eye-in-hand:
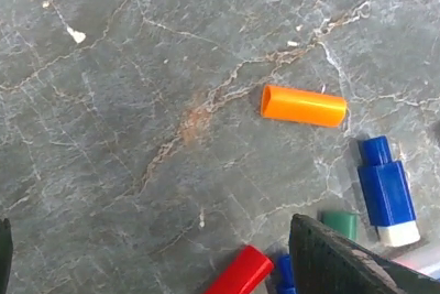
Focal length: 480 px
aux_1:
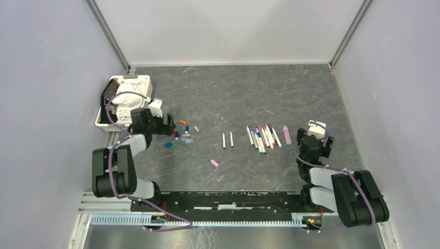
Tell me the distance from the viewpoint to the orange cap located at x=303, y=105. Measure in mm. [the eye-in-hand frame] 179
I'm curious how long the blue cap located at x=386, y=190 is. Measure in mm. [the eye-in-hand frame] 42
